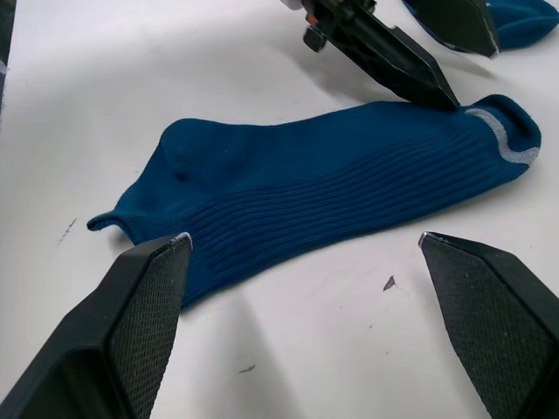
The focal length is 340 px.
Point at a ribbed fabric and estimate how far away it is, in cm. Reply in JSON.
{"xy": [263, 195], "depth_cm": 15.9}
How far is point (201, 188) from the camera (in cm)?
16.5
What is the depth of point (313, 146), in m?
0.179
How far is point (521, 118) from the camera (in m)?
0.157
